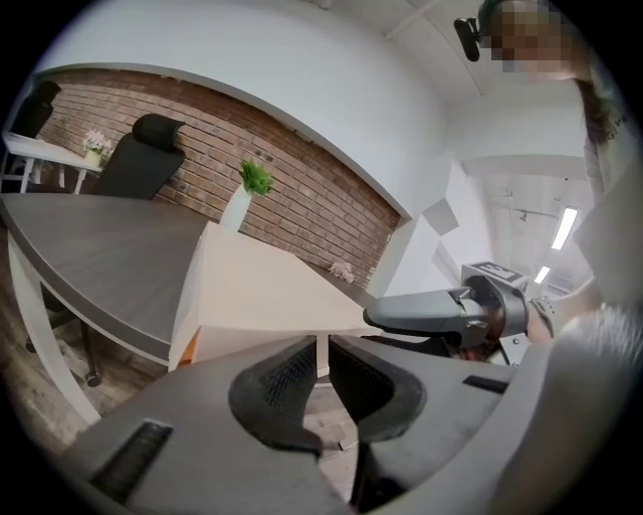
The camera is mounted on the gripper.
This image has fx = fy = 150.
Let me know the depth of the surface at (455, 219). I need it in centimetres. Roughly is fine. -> It's 104 centimetres away.
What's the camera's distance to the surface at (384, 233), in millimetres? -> Close to 1213 millimetres.
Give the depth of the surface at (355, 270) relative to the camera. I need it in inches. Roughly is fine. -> The surface at (355, 270) sits about 46 inches away.
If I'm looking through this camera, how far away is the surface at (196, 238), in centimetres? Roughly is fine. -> About 34 centimetres.
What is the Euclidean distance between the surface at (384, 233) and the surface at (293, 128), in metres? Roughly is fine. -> Best guess: 1.01 metres.
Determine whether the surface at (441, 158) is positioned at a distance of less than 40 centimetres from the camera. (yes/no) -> no
